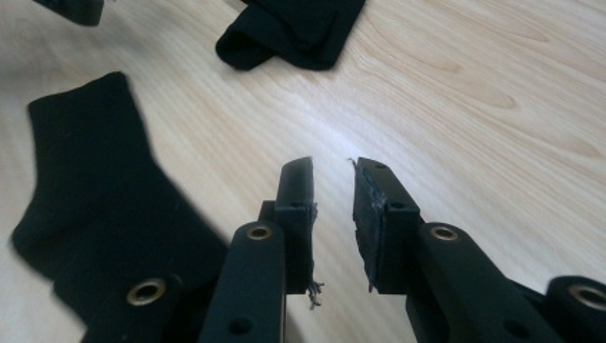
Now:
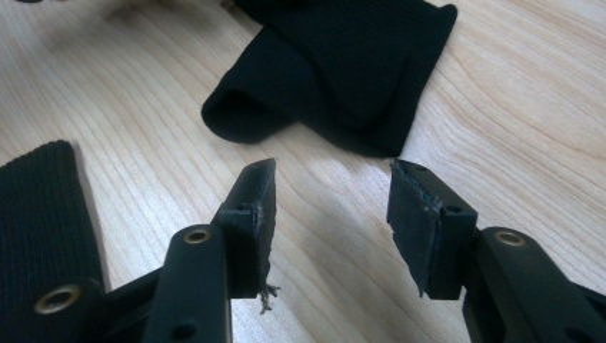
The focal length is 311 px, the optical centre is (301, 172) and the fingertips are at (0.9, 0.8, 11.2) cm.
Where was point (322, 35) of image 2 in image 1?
[287, 4]
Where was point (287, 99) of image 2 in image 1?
[266, 39]
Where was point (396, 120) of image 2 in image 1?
[330, 48]
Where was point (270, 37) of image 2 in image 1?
[255, 8]
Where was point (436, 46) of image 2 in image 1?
[354, 9]
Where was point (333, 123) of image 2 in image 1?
[293, 53]
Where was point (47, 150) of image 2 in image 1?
[111, 81]
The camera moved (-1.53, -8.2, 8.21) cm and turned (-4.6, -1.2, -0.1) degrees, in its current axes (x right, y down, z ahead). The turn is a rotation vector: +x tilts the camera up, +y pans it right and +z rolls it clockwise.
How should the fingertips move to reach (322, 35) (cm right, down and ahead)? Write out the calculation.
Match in image 1: (287, 4)
Lens distortion: small
Without the rotation = (287, 4) rotated by (4.6, 1.2, 0.1) degrees = (293, -30)
Disparity in y = -30 - 35 = -65 px
Pixels from centre = -30 - 172 = -202 px
Depth = (focal length × move down - pixels from centre × move ahead) / disparity = (311 × (-8.2) - (-202) × 8.21) / (-65) = (-2550.2 - (-1658.42)) / (-65) = -891.78 / (-65) = 13.7 cm
Right of the camera = (x - centre x) × depth / focal length = (322 - 301) × 13.7 / 311 = 0.9 cm
Down from the camera = (y - centre y) × depth / focal length = (35 - 172) × 13.7 / 311 = -6.0 cm
From the fingertips = (right, down, depth) - fingertips = (0.9, -6.0, 13.7) - (0.9, 0.8, 11.2) = (0.0, -6.8, 2.5) cm
Would closing now pinch that exact spot? no
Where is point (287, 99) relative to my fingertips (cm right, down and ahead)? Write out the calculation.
Match in image 1: (266, 39)
Lens distortion: small
Without the rotation = (266, 39) rotated by (4.6, 1.2, 0.1) degrees = (272, 9)
Disparity in y = 9 - 99 = -90 px
Pixels from centre = 9 - 172 = -163 px
Depth = (focal length × move down - pixels from centre × move ahead) / disparity = (311 × (-8.2) - (-163) × 8.21) / (-90) = (-2550.2 - (-1338.23)) / (-90) = -1211.97 / (-90) = 13.5 cm
Right of the camera = (x - centre x) × depth / focal length = (287 - 301) × 13.5 / 311 = -0.6 cm
Down from the camera = (y - centre y) × depth / focal length = (99 - 172) × 13.5 / 311 = -3.2 cm
From the fingertips = (right, down, depth) - fingertips = (-0.6, -3.2, 13.5) - (0.9, 0.8, 11.2) = (-1.5, -4.0, 2.3) cm
Would closing now pinch that exact spot? no
